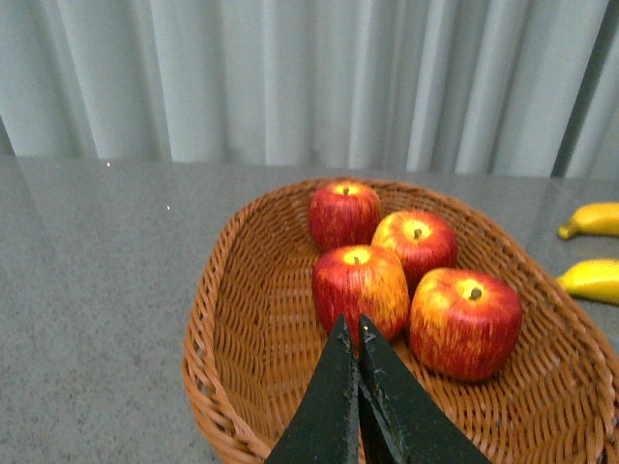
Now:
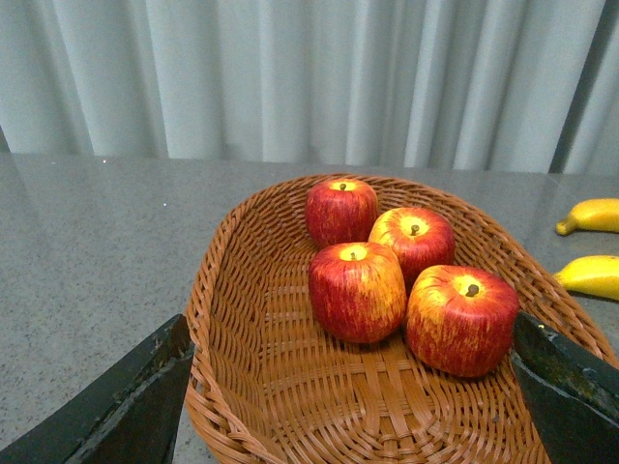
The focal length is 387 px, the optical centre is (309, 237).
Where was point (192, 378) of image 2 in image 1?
[197, 380]
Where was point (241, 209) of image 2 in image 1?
[244, 212]
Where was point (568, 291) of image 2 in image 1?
[570, 295]
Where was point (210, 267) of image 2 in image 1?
[214, 270]
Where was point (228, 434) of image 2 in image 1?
[233, 435]
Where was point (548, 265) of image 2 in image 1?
[551, 269]
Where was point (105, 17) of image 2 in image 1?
[110, 22]
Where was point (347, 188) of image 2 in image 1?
[350, 192]
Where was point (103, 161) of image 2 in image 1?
[107, 165]
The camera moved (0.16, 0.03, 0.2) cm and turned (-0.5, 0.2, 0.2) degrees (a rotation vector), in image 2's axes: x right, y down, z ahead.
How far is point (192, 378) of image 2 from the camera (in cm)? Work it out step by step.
In image 1: (197, 380)
Lens distortion: small
Corrected for the turn = (197, 380) rotated by (0.5, -0.2, -0.2) degrees = (196, 377)
Parallax in x = 196 - 192 = 4 px, too small to triangulate
Depth ~ 18.7 cm
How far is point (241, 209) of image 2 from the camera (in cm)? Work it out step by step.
In image 1: (244, 212)
Lens distortion: small
Corrected for the turn = (244, 212) rotated by (0.5, -0.2, -0.2) degrees = (242, 209)
Parallax in x = 242 - 241 = 1 px, too small to triangulate
Depth ~ 34.8 cm
